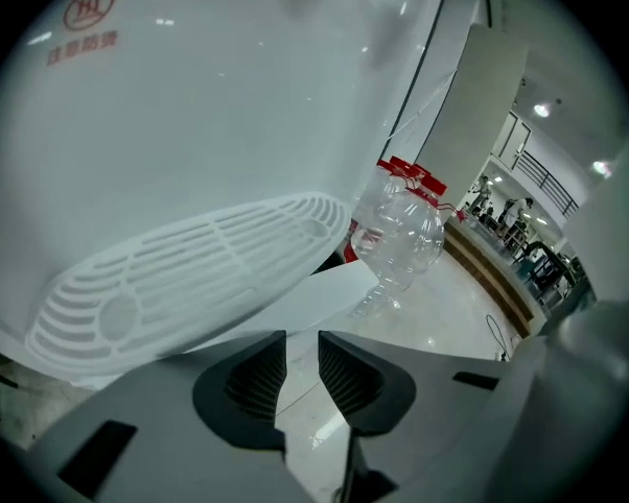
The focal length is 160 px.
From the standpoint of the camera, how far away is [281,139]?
82 millimetres

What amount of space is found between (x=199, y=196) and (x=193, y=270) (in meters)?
0.04

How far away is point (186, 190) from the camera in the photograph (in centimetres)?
6.1

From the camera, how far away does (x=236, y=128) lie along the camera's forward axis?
0.198 feet

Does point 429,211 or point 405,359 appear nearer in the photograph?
point 405,359

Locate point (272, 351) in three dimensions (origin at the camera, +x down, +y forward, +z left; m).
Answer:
(0.064, 0.089, 0.027)

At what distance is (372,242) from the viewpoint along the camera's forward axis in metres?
0.41

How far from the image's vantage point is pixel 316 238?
9.9 centimetres

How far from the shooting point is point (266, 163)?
0.279 ft

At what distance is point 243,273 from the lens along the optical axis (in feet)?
0.21

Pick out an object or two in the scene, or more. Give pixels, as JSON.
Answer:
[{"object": "water dispenser", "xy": [185, 143]}]

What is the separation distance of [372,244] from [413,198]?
154 millimetres

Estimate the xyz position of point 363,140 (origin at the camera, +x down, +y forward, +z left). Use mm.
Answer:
(-90, 111, -40)

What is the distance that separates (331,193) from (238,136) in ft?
0.31

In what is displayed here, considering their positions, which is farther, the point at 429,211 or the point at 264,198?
the point at 429,211

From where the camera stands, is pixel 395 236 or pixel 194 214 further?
pixel 395 236

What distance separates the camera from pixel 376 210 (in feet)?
1.30
